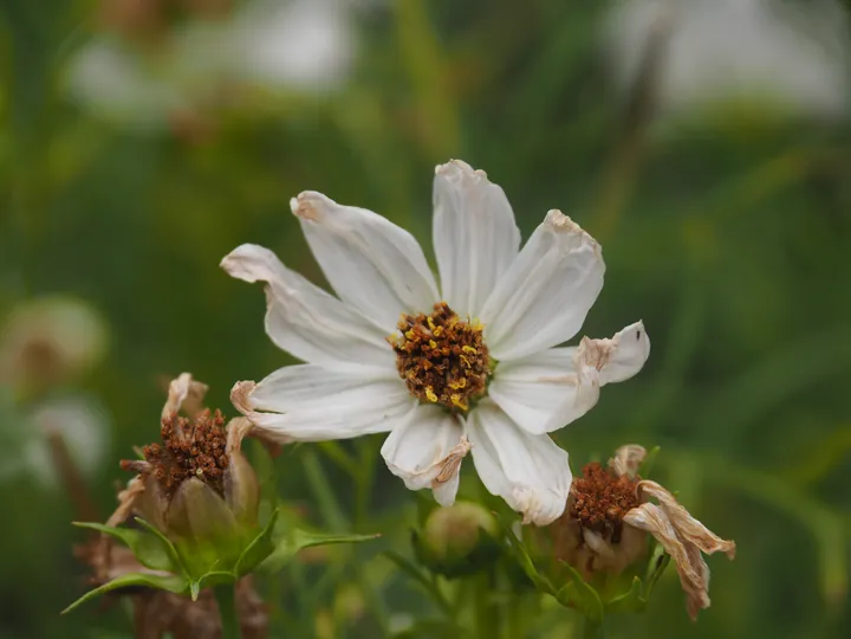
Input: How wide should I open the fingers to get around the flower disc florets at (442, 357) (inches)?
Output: 0.5 inches
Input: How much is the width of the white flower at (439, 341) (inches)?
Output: 2.4 inches
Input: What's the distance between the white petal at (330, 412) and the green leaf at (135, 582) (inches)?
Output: 1.4 inches
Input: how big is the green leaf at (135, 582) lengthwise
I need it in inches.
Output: 0.7 inches
